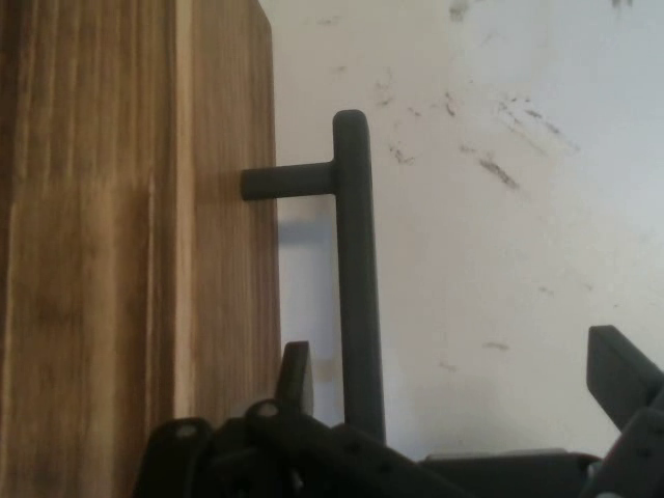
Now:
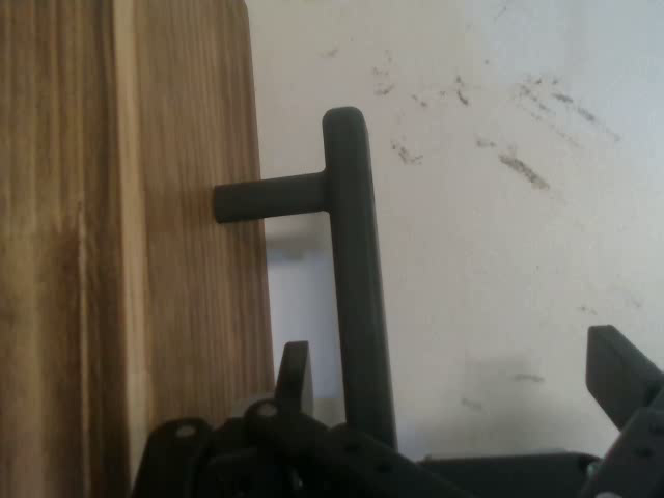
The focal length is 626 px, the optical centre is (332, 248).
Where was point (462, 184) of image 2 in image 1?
[447, 182]
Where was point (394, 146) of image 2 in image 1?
[391, 149]
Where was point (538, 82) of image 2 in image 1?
[514, 100]
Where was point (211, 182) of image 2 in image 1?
[240, 166]
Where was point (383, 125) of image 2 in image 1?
[382, 130]
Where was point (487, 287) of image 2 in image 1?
[464, 270]
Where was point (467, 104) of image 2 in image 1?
[454, 116]
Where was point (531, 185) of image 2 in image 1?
[505, 185]
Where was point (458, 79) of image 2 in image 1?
[446, 95]
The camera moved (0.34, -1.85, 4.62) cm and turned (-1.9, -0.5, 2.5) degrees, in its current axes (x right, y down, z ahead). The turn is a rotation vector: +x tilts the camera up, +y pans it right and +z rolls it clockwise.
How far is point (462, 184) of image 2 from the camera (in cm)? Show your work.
Same point in image 1: (447, 182)
Lens distortion: small
Without the rotation = (447, 182) rotated by (1.9, 0.5, -2.5) degrees = (450, 156)
Shift in y = 156 - 184 = -28 px
Pixels from centre = 156 - 248 = -92 px
Depth = (focal length * move down - pixels from centre * move ahead) / shift = (626 * (-1.85) - (-92) * 4.62) / (-28) = (-1158.1 - (-425.04)) / (-28) = -733.06 / (-28) = 26.2 cm
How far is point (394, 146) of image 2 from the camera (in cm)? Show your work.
Same point in image 1: (391, 149)
Lens distortion: small
Without the rotation = (391, 149) rotated by (1.9, 0.5, -2.5) degrees = (392, 125)
Shift in y = 125 - 146 = -21 px
Pixels from centre = 125 - 248 = -123 px
Depth = (focal length * move down - pixels from centre * move ahead) / shift = (626 * (-1.85) - (-123) * 4.62) / (-21) = (-1158.1 - (-568.26)) / (-21) = -589.84 / (-21) = 28.1 cm
